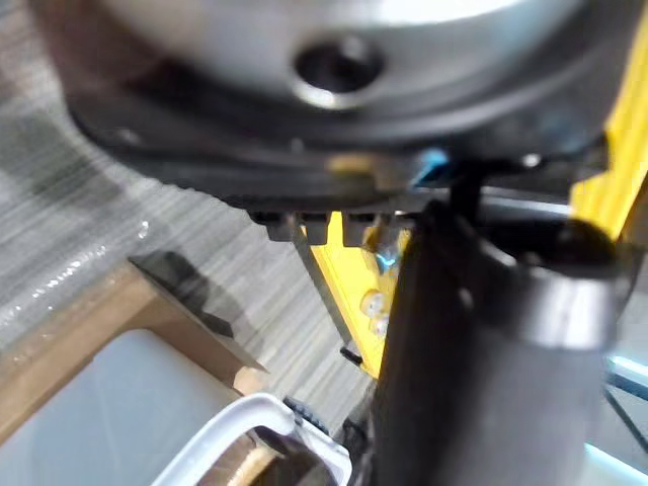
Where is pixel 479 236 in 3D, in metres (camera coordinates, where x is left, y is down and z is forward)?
(-0.022, -0.004, 0.047)

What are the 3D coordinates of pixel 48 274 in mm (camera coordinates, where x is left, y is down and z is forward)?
(577, 30, 599)

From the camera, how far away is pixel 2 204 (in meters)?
0.52

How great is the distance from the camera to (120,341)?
49.2cm

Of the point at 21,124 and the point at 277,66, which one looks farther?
the point at 21,124

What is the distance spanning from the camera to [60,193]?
0.57 meters

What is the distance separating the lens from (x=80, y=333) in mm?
530

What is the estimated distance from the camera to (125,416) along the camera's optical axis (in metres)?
0.39

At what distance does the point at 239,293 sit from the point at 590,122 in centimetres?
97.4

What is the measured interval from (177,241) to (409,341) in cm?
80.3

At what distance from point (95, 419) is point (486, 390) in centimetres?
53.7

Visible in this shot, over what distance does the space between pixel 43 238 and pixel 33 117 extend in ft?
0.71

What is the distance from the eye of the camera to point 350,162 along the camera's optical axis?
0.05 meters

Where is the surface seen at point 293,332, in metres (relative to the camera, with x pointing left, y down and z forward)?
(0.178, 0.295, 1.219)

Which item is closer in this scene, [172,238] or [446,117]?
[446,117]

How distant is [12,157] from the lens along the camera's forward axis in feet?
1.65

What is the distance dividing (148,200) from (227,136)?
75.0 centimetres

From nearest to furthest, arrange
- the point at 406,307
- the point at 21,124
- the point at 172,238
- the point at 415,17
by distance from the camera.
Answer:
the point at 415,17, the point at 406,307, the point at 21,124, the point at 172,238

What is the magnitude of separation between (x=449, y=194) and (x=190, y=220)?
0.80m

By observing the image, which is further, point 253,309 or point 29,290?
point 253,309

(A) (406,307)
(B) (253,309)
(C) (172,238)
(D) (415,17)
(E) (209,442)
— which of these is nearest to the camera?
(D) (415,17)

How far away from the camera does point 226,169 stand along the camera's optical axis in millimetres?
53

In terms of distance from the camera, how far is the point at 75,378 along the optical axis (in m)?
0.48
